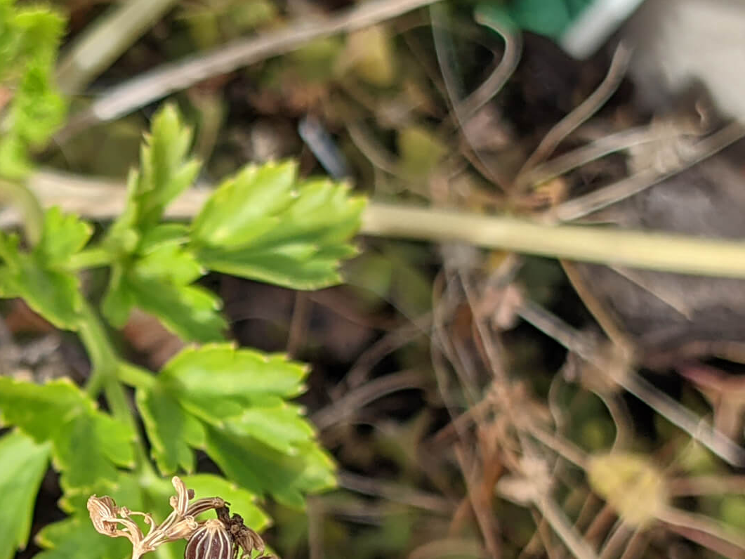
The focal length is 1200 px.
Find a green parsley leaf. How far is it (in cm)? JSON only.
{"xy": [236, 421], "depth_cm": 6.5}
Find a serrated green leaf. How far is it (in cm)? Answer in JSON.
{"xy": [277, 228], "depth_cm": 6.7}
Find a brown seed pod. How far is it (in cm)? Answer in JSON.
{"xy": [210, 553], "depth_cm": 4.7}
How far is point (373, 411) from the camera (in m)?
0.083
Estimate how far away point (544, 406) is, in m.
0.086
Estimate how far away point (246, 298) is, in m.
0.082
